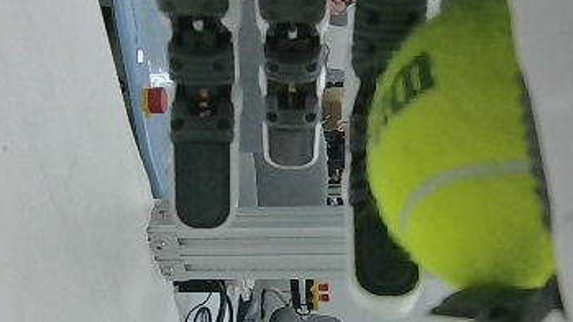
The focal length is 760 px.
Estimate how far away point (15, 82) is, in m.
0.412
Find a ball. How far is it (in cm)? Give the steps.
Location: (452, 174)
Opposite edges: (427, 22), (473, 287)
Apparent span = √((473 - 427)² + (287 - 22)²) = 269 px
True span ≈ 4.1 cm
Depth = focal length × true span / apparent span = 760 × 4.1 / 269 = 11.6 cm
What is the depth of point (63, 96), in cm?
47.6
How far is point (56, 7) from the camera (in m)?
0.467
